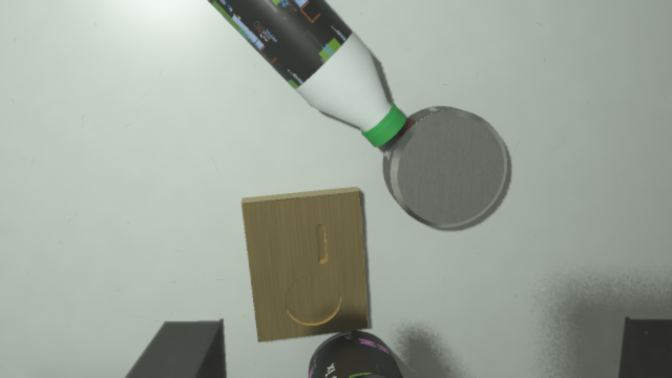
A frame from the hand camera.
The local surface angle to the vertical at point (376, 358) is 1 degree.
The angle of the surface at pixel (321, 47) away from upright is 83 degrees.
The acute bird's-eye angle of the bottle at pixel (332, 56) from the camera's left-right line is 46 degrees.
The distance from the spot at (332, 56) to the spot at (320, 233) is 138 millimeters.
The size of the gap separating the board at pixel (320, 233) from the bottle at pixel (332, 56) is 37 millimeters.
